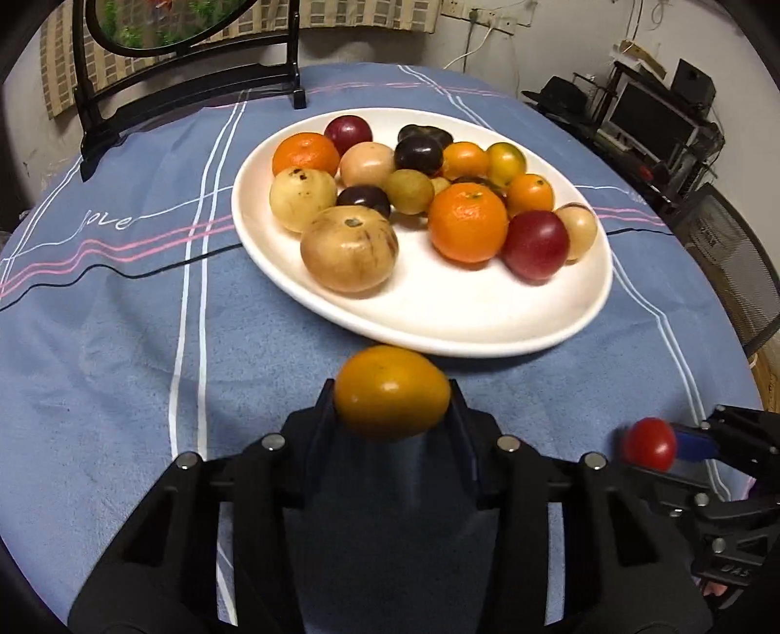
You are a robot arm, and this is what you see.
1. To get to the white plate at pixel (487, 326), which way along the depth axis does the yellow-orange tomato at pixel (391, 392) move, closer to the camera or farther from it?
farther
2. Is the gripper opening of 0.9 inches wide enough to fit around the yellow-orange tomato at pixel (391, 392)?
no
